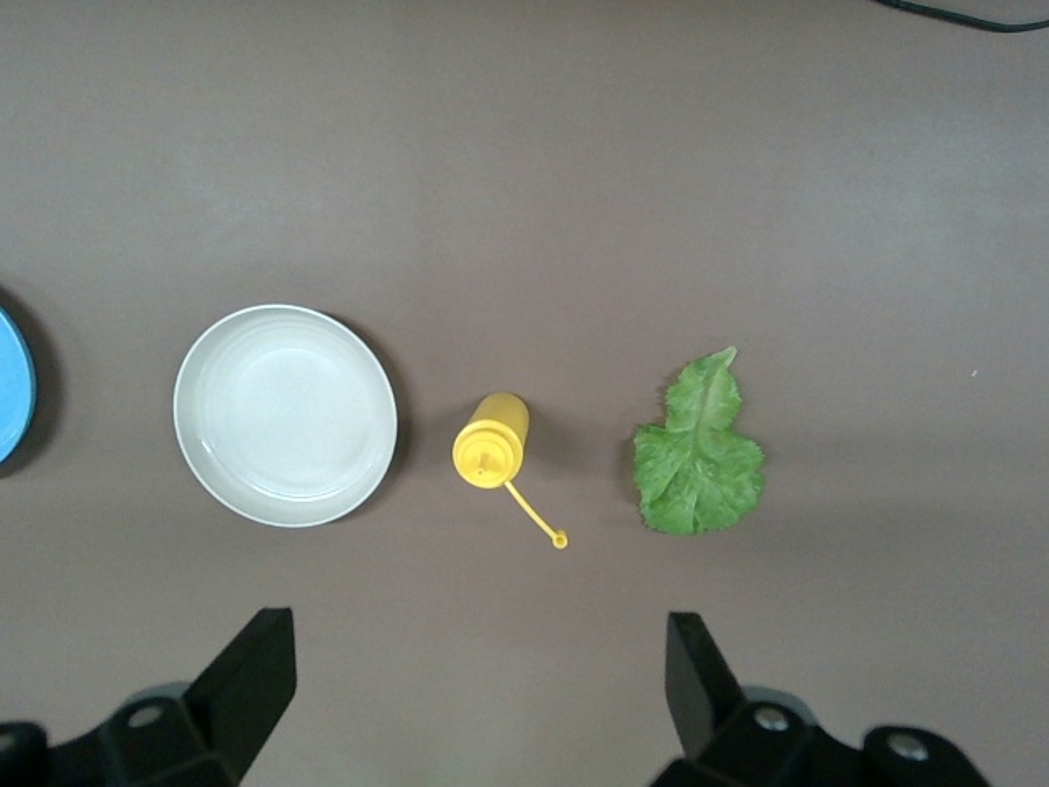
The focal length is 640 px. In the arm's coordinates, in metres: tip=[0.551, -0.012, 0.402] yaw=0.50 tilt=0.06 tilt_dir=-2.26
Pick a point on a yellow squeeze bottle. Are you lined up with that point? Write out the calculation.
Yellow squeeze bottle: pixel (489, 443)
Where the gripper would land: (535, 401)
Error right in the picture ≈ -0.026 m
Error up in the picture ≈ -0.006 m
Picture right, in the arm's axes = (cos(yaw), sin(yaw)) = (cos(0.50), sin(0.50)) = (0.878, 0.479)
Picture up, in the arm's axes = (-sin(yaw), cos(yaw)) = (-0.479, 0.878)
Move = error right × picture right + error up × picture up = -0.026 × (0.878, 0.479) + (-0.006) × (-0.479, 0.878) = (-0.020, -0.018) m
Goal = tip + move = (0.551, -0.012) + (-0.020, -0.018) = (0.531, -0.030) m
Length of the move = √((-0.020)² + (-0.018)²) = 0.027 m
Lined up (within 0.02 m)? 0.027 ≥ 0.02, so no
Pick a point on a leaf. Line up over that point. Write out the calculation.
Leaf: pixel (697, 471)
Where the gripper would land: (535, 401)
Error right in the picture ≈ 0.140 m
Error up in the picture ≈ -0.059 m
Picture right, in the arm's axes = (cos(yaw), sin(yaw)) = (cos(0.50), sin(0.50)) = (0.878, 0.479)
Picture up, in the arm's axes = (-sin(yaw), cos(yaw)) = (-0.479, 0.878)
Move = error right × picture right + error up × picture up = 0.140 × (0.878, 0.479) + (-0.059) × (-0.479, 0.878) = (0.151, 0.015) m
Goal = tip + move = (0.551, -0.012) + (0.151, 0.015) = (0.702, 0.003) m
Length of the move = √(0.151² + 0.015²) = 0.152 m
Lined up before moving (within 0.02 m)? 0.152 ≥ 0.02, so no
